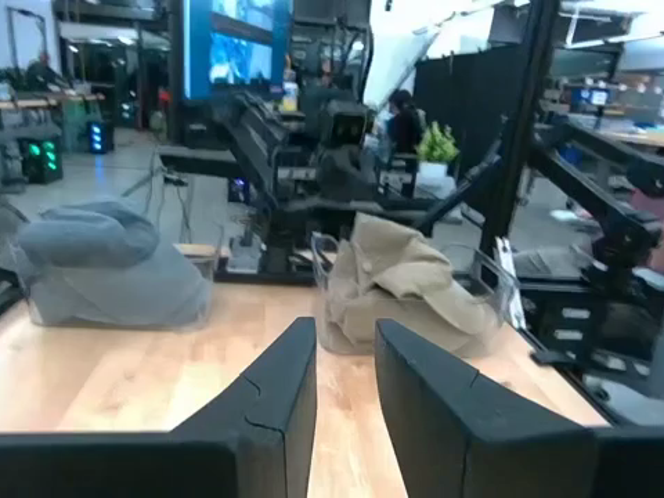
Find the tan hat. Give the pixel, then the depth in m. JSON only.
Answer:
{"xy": [407, 277], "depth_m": 0.561}

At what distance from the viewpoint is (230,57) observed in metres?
1.21

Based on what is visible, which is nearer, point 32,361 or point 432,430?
point 432,430

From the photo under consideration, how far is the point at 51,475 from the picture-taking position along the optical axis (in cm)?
3.4

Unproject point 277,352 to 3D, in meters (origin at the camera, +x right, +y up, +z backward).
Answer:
(-0.011, -0.020, -0.084)

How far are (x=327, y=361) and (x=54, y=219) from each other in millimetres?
381

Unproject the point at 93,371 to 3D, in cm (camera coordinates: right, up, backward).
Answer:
(-26.6, -13.6, -47.6)

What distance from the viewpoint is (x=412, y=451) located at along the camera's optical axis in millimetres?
80

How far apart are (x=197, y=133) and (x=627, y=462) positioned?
119.9cm

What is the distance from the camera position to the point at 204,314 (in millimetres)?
608

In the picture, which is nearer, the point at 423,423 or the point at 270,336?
the point at 423,423

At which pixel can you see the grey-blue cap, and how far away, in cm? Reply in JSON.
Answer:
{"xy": [108, 256], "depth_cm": 53.6}

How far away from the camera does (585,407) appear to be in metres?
0.53

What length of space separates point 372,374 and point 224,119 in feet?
1.74

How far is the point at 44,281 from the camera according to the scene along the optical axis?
0.52 metres

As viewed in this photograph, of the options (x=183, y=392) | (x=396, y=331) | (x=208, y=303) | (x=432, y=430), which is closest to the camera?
(x=432, y=430)

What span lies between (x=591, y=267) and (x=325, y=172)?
588 mm

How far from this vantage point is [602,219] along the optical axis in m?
0.83

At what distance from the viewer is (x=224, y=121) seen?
31.77 inches
